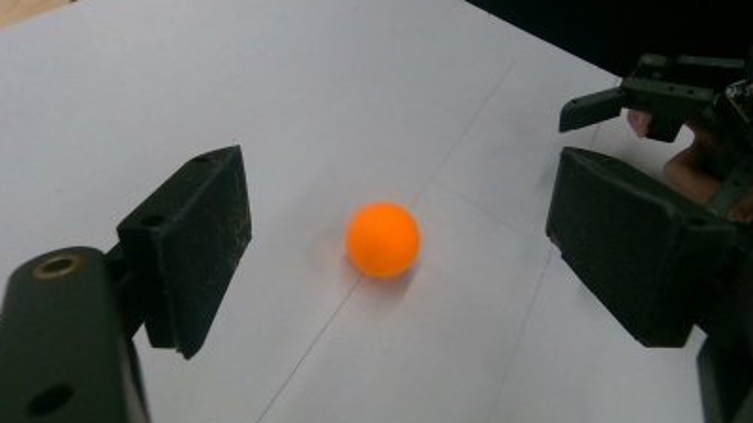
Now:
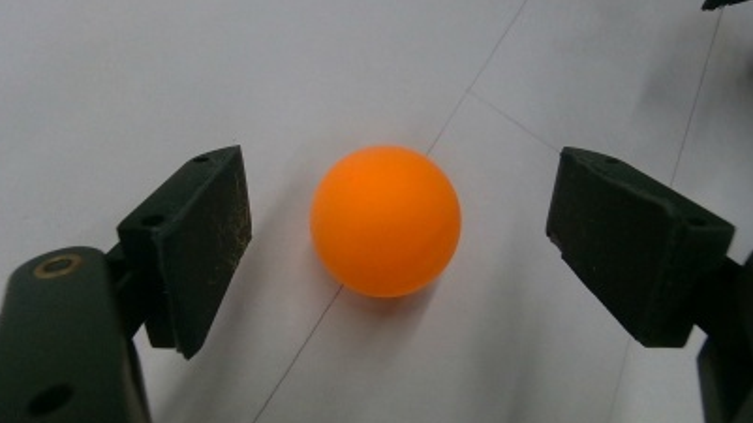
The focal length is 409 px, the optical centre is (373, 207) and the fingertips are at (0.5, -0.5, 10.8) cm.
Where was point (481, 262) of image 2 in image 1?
[448, 278]
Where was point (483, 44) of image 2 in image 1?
[442, 150]
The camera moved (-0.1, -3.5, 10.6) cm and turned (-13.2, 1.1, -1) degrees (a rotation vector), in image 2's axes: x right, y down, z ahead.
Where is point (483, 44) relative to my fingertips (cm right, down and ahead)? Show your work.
In image 1: (442, 150)
Lens distortion: small
With the camera's turn undone = (442, 150) rotated by (13.2, -1.1, 1) degrees = (440, 51)
Disparity in x = 440 - 483 = -43 px
Pixels from centre = 440 - 373 = 67 px
Depth = (focal length * move right - pixels from centre * move ahead) / disparity = (409 * (-0.1) - 67 * 10.6) / (-43) = (-40.9 - 710.2) / (-43) = -751.1 / (-43) = 17.5 cm
Right of the camera = (x - centre x) * depth / focal length = (483 - 373) * 17.5 / 409 = 4.7 cm
Down from the camera = (y - centre y) * depth / focal length = (44 - 207) * 17.5 / 409 = -7.0 cm
Offset = (right, down, depth) - fingertips = (4.7, -7.0, 17.5) - (0.5, -0.5, 10.8) = (4.2, -6.5, 6.7) cm
Between the fingers? no
